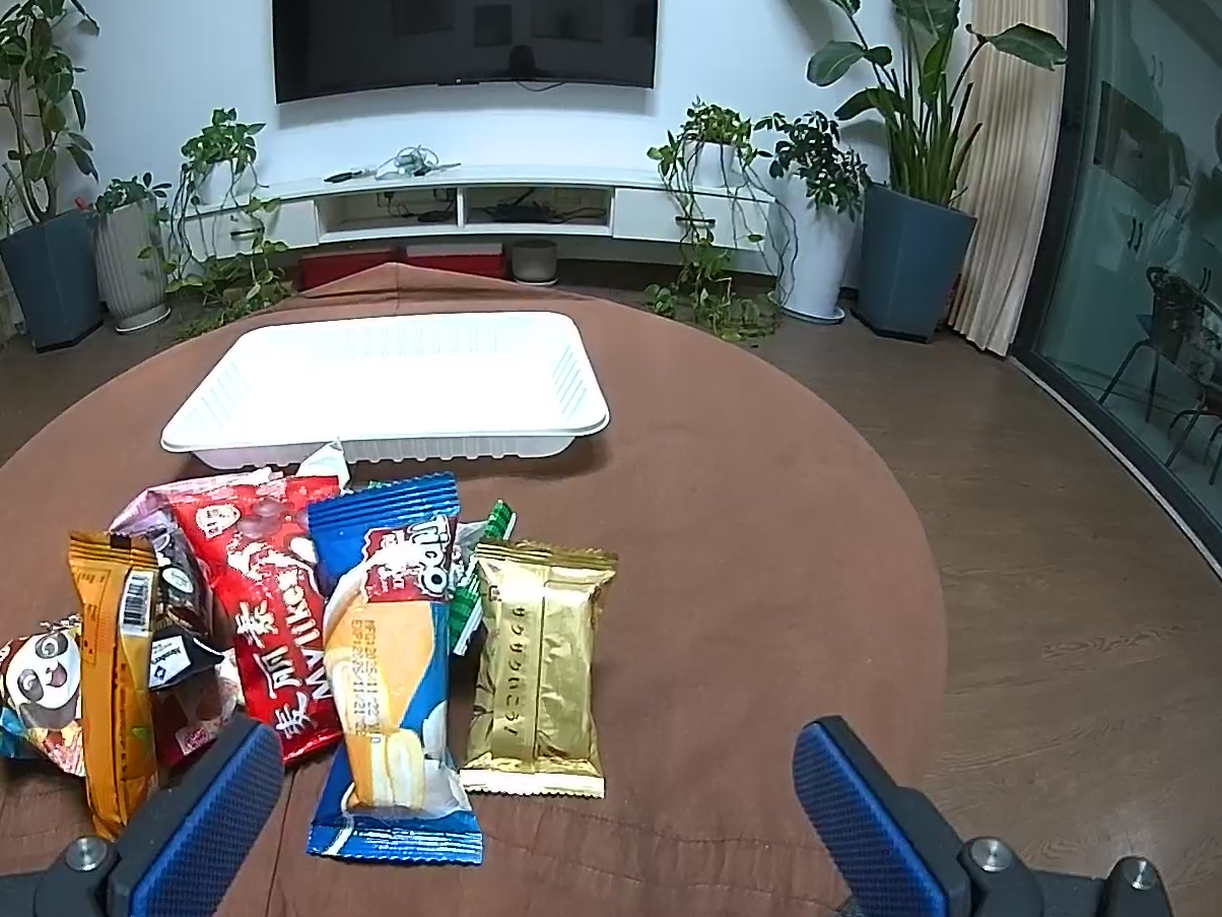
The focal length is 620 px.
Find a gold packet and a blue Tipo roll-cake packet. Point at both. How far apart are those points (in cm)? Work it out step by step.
Gold packet: pixel (531, 739), depth ≈ 20.9 cm
Blue Tipo roll-cake packet: pixel (395, 799), depth ≈ 18.9 cm
Difference across the image ≈ 4.7 cm
Depth difference = 20.9 - 18.9 = 2.0 cm
Straight-line distance = sqrt(difference across the image^2 + depth difference^2) = sqrt(4.7^2 + 2.0^2) = 5.1 cm
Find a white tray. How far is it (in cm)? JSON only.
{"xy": [458, 382], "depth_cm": 45.7}
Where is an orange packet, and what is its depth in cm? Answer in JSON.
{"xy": [114, 570], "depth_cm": 15.1}
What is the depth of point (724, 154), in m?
1.759
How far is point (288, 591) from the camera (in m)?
0.213
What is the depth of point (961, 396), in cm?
170.8
